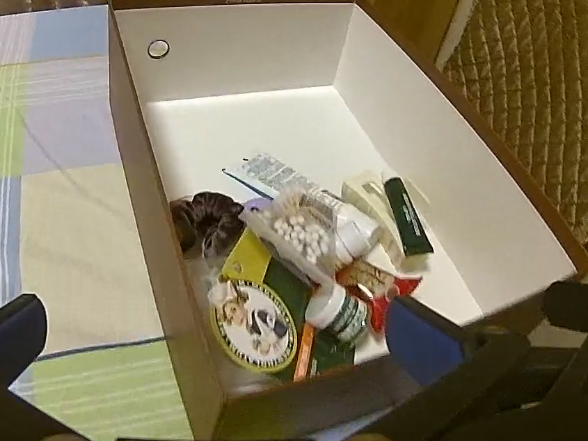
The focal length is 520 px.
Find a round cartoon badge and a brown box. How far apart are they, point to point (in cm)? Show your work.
Round cartoon badge: pixel (252, 321), depth ≈ 29.4 cm
Brown box: pixel (303, 79), depth ≈ 51.9 cm
Gap in the image plane ≈ 19.4 cm
Depth gap = 51.9 - 29.4 = 22.5 cm
Straight-line distance = √(gap in the image plane² + depth gap²) = √(19.4² + 22.5²) = 29.7 cm
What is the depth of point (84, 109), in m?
0.473
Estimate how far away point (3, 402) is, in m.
0.068
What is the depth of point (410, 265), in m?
0.377
